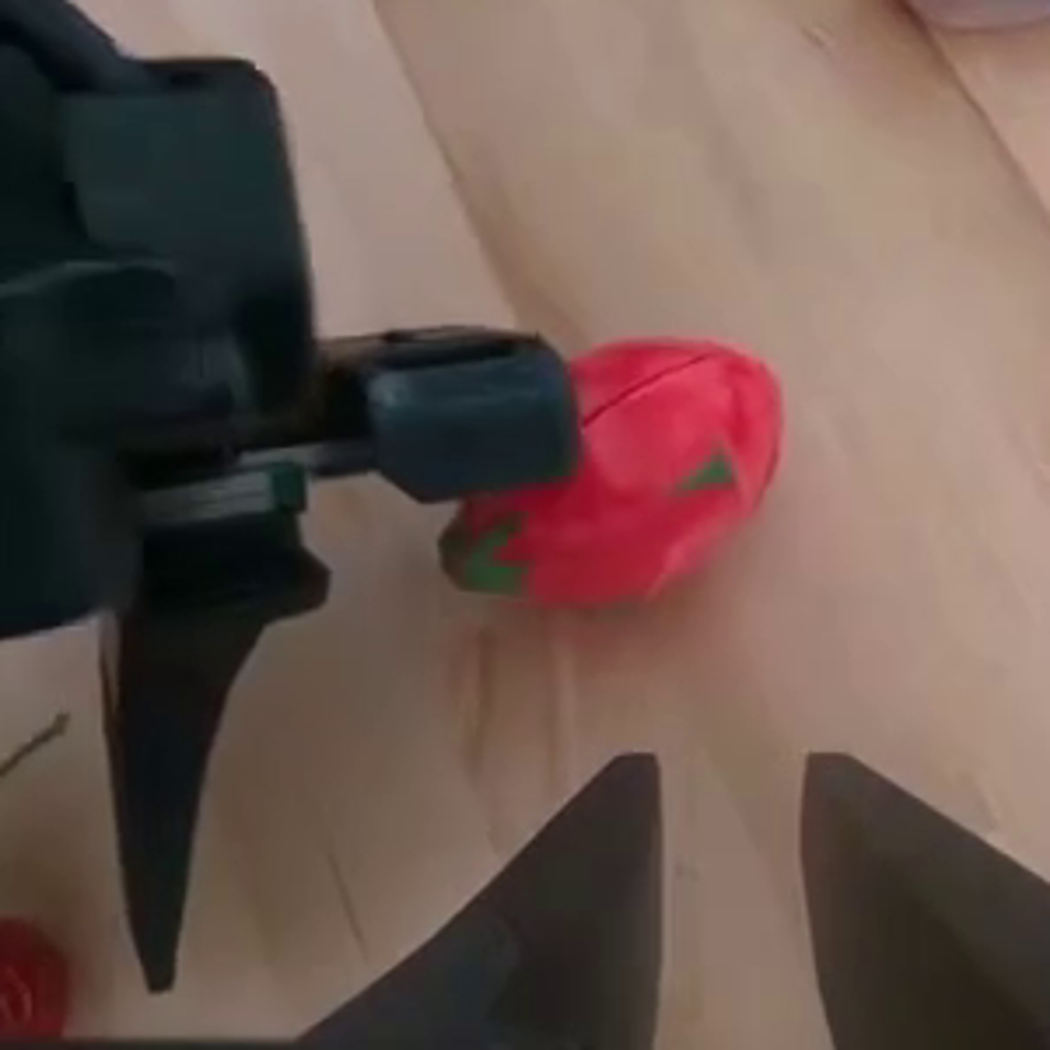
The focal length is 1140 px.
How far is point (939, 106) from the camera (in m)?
0.299
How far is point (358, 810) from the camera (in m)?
0.219
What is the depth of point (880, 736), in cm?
23.2
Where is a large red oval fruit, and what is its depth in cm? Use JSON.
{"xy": [582, 540], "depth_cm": 20.2}
